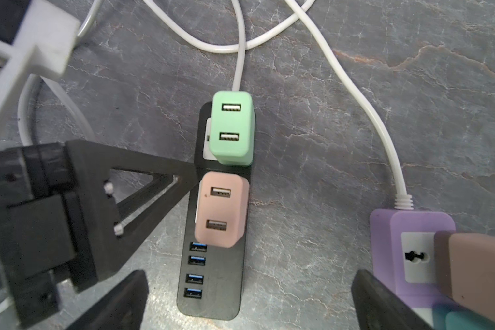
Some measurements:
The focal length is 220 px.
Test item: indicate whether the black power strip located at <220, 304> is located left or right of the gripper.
Looks like left.

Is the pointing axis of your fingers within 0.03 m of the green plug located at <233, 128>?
no

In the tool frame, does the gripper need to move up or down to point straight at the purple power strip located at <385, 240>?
The gripper should go down.

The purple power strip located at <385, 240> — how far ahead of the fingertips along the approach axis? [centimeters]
About 6.6 cm along the axis.

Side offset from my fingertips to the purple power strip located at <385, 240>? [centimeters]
Approximately 11.0 cm right.

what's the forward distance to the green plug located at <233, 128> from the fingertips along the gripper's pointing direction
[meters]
0.070 m along the approach axis.

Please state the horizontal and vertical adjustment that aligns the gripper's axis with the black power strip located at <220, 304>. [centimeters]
Move the gripper 2.0 cm left and 7.9 cm down.

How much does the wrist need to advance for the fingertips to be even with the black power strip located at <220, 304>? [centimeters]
About 4.0 cm along the axis.

